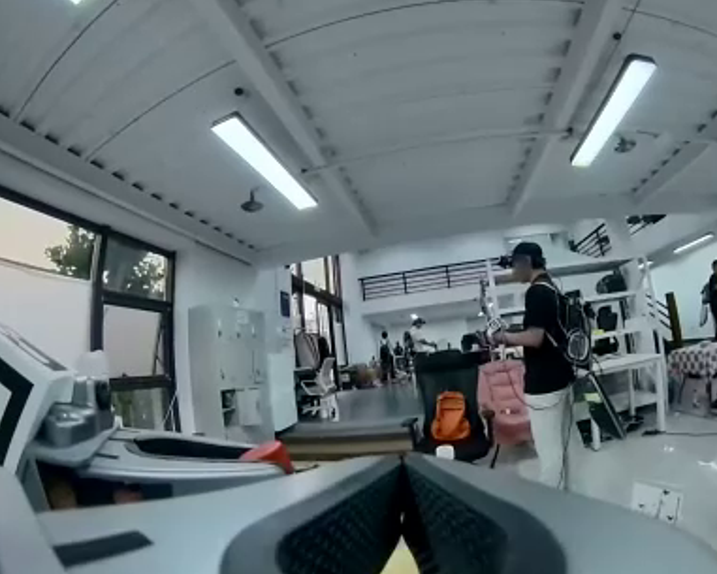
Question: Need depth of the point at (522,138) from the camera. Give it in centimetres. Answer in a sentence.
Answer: Measured from the camera, the point at (522,138) is 224.2cm away.

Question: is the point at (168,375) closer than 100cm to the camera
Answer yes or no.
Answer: No

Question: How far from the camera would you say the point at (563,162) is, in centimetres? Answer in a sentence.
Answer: From the lens, the point at (563,162) is about 251.1cm away.

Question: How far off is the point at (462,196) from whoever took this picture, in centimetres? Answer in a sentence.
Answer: Along the camera's viewing axis, the point at (462,196) is 331.6cm out.

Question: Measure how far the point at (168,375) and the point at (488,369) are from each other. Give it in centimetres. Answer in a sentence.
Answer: Measured in 3D, the distance from the point at (168,375) to the point at (488,369) is 354.3cm.

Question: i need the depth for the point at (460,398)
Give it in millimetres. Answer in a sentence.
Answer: Measured from the camera, the point at (460,398) is 1924mm away.

